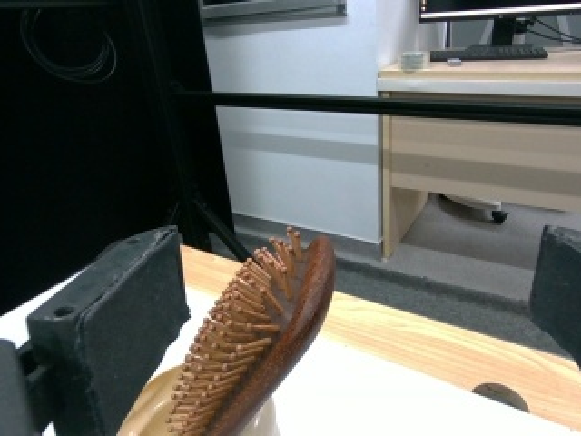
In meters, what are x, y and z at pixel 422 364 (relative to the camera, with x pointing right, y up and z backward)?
(0.133, -0.148, -0.387)

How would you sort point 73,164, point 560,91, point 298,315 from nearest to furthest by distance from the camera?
1. point 298,315
2. point 560,91
3. point 73,164

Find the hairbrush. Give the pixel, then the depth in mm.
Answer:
(269, 331), 159 mm

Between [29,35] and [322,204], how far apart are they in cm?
109.4

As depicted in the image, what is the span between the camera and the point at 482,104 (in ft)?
2.875

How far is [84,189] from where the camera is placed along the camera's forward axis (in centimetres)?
142.0

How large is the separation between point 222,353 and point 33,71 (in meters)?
1.388

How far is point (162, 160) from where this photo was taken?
1551 mm

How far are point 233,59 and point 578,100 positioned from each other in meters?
1.163

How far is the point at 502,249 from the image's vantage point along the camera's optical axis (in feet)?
5.064

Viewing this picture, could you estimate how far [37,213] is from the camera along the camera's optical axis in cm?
132.7

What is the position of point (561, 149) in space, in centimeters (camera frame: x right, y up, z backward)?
(79.6, 20.0, -108.9)

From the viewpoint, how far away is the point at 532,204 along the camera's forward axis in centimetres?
121.1

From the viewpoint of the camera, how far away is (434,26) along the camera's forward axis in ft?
5.602

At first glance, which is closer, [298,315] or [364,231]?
[298,315]

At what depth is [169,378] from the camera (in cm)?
26.9

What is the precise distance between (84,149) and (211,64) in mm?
581
